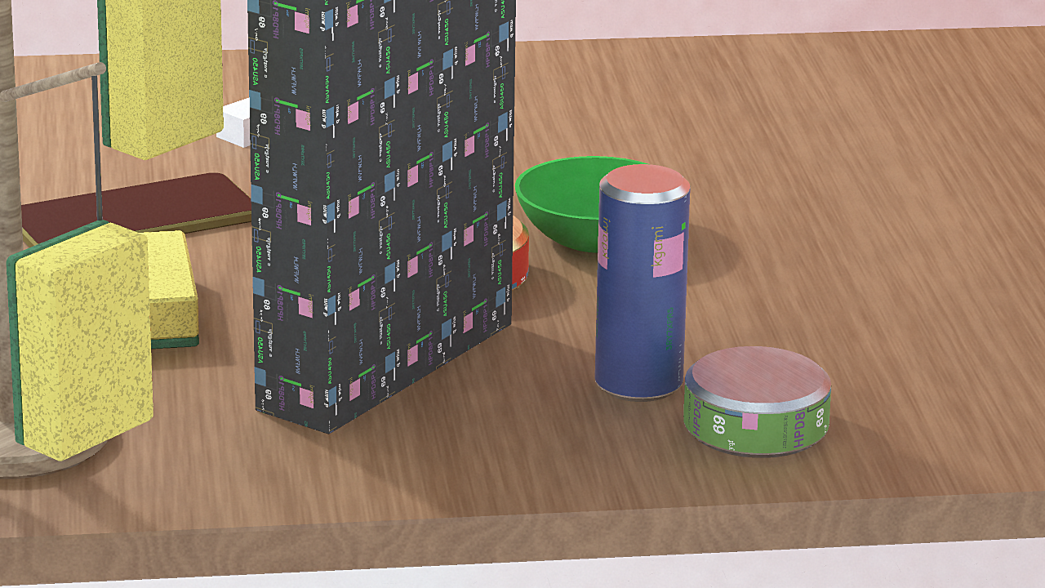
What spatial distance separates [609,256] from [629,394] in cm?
8.7

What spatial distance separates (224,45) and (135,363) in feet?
9.433

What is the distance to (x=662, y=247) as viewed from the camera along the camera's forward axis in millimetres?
2058

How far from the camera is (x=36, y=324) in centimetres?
182.2

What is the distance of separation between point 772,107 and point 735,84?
0.051m

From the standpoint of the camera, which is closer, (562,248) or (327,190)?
(327,190)

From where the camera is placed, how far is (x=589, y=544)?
1980mm

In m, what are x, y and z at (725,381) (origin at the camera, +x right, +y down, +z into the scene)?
(0.117, 0.051, 2.047)

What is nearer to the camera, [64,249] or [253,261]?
[64,249]

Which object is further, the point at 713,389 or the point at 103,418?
the point at 713,389

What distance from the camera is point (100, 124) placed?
2498 mm

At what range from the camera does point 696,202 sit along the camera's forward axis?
238.2 centimetres

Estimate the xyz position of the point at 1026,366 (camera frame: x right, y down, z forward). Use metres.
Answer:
(0.307, 0.044, 2.154)

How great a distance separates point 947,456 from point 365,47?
41.0 centimetres

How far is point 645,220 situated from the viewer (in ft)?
6.724

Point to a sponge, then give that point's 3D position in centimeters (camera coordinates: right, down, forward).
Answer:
[80,339], at (-22.9, 2.3, 183.2)

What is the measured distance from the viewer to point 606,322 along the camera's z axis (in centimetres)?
208.7

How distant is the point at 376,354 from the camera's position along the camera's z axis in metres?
2.077
